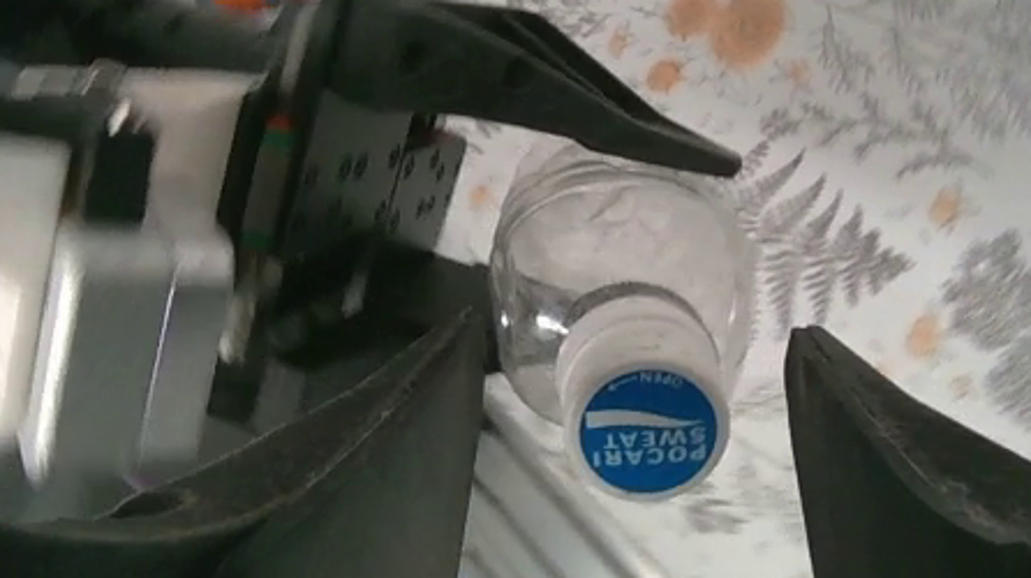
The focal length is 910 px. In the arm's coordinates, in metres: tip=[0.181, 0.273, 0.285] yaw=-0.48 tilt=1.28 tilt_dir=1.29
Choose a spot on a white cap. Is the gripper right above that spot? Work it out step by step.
White cap: at (636, 375)
Where the gripper would land: (654, 346)
Offset right in the image ≈ -0.003 m
Offset up in the image ≈ -0.005 m
Image right, in the arm's axes = (cos(yaw), sin(yaw)) = (cos(-0.48), sin(-0.48)) = (0.887, -0.462)
Image up, in the arm's axes = (-sin(yaw), cos(yaw)) = (0.462, 0.887)
Move = offset right × image right + offset up × image up = -0.003 × (0.887, -0.462) + (-0.005) × (0.462, 0.887) = (-0.005, -0.003) m
Target = tip + move = (0.181, 0.273) + (-0.005, -0.003) = (0.176, 0.270) m
Distance to move = √((-0.005)² + (-0.003)²) = 0.006 m
Lined up (within 0.02 m)? 0.006 < 0.02, so yes
